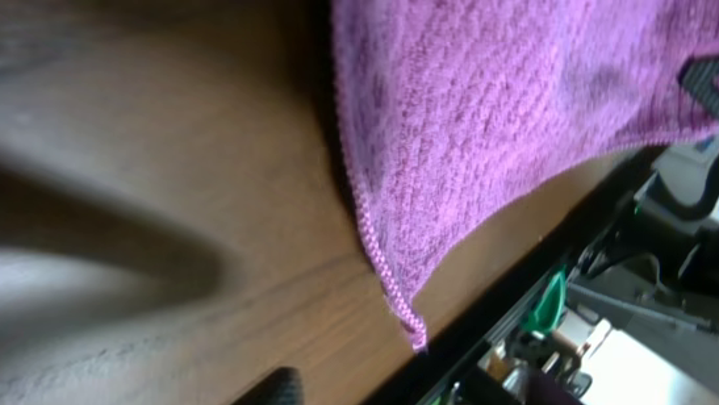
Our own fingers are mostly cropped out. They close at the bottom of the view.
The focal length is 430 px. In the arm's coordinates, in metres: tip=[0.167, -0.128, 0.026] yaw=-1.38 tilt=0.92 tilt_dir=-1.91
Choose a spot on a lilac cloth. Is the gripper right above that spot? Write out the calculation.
Lilac cloth: at (497, 90)
Going straight down, the gripper lands at: (279, 279)
Error right in the picture ≈ 0.084 m
Error up in the picture ≈ 0.023 m
Picture right, in the arm's axes = (cos(yaw), sin(yaw)) = (cos(-1.38), sin(-1.38)) = (0.190, -0.982)
Picture up, in the arm's axes = (-sin(yaw), cos(yaw)) = (0.982, 0.190)
Move = error right · picture right + error up · picture up = 0.084 · (0.190, -0.982) + 0.023 · (0.982, 0.190) = (0.039, -0.078) m
Goal = tip + move = (0.167, -0.128) + (0.039, -0.078) = (0.206, -0.206) m
Distance to move = √(0.039² + (-0.078)²) = 0.087 m
Lined up (within 0.02 m)? 0.087 ≥ 0.02, so no
